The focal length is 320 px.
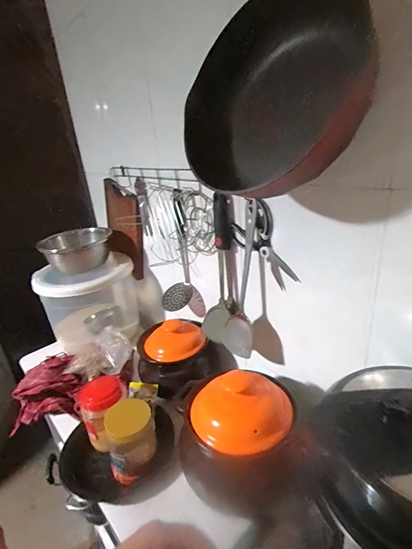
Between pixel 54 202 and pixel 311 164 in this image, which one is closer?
pixel 311 164

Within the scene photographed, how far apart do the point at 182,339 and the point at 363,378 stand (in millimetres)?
504

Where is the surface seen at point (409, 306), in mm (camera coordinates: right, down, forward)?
(400, 63, 626)

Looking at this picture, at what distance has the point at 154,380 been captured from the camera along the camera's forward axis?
32.28 inches

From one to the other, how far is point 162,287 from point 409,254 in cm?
83.6

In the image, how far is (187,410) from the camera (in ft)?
2.111

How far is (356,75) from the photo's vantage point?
16.57 inches

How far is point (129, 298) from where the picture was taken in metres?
1.224

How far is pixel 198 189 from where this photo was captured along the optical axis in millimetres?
780

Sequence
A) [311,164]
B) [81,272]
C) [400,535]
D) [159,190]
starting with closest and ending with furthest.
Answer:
[400,535], [311,164], [159,190], [81,272]

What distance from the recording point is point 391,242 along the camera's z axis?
60.6 centimetres

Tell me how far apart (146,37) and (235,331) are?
65.5 centimetres

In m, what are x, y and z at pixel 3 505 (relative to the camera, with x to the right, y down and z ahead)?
(-0.895, 1.022, 1.409)

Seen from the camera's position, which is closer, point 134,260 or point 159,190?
point 159,190

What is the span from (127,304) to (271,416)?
794 mm

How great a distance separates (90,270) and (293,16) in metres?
0.855

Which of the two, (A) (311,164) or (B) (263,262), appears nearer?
(A) (311,164)

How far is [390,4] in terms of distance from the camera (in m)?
0.368

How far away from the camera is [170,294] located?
3.124 ft

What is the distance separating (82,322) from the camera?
45.10 inches

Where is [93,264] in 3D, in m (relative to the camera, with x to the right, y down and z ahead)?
(-0.369, -0.031, 1.048)

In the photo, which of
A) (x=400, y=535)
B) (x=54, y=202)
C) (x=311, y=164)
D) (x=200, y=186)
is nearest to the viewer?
(x=400, y=535)

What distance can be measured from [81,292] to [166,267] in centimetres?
32.7
